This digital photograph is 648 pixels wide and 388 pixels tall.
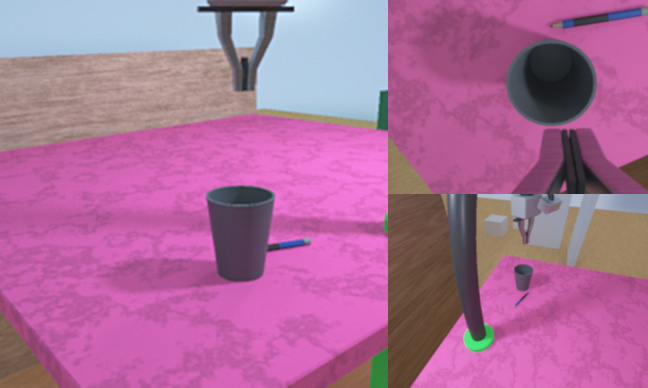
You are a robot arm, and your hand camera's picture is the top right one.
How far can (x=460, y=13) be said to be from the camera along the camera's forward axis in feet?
1.024

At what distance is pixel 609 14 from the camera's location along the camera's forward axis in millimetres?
287

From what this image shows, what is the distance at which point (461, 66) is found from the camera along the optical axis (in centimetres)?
33.4

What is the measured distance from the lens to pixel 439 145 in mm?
374

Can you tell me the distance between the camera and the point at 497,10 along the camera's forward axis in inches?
12.06

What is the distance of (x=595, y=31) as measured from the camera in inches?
11.88

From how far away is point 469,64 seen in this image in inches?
13.05

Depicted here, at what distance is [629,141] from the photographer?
343mm

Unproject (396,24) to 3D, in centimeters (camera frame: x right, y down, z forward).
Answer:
(-14.0, -8.4, 32.5)

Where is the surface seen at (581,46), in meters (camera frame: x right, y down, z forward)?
(0.073, -0.059, 0.309)

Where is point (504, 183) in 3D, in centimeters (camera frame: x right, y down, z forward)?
(-1.8, 11.9, 38.4)

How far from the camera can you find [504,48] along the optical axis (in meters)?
0.320
